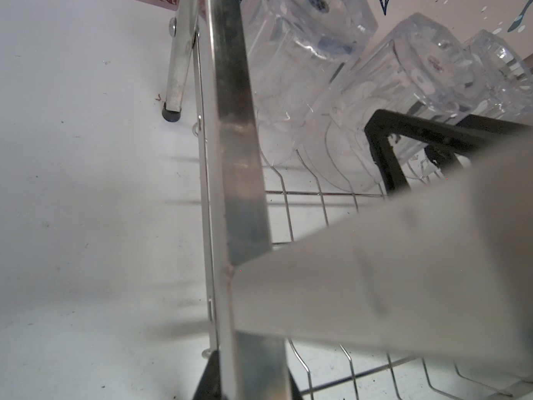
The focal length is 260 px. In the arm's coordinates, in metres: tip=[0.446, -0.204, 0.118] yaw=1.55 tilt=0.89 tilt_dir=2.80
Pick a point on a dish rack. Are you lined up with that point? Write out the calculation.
Dish rack: pixel (384, 396)
Where the gripper would land if lowered straight down: (186, 338)
Gap right in the picture ≈ 0.179 m
Gap up in the picture ≈ -0.050 m
Picture right, in the arm's axes = (cos(yaw), sin(yaw)) = (cos(1.55), sin(1.55)) = (0.021, 1.000)
Picture up, in the arm's axes = (-sin(yaw), cos(yaw)) = (-1.000, 0.021)
Move = gap right × picture right + gap up × picture up = 0.179 × (0.021, 1.000) + (-0.050) × (-1.000, 0.021) = (0.054, 0.178) m
Goal = tip + move = (0.446, -0.204) + (0.054, 0.178) = (0.500, -0.026) m
Length of the move = √(0.054² + 0.178²) = 0.186 m
Lined up (within 0.02 m)? 0.186 ≥ 0.02, so no
